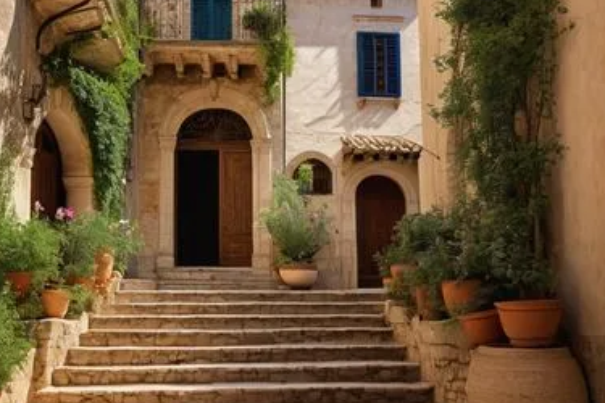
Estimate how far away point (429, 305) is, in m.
8.203
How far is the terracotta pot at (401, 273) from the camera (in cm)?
934.4
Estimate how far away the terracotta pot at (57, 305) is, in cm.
844.5
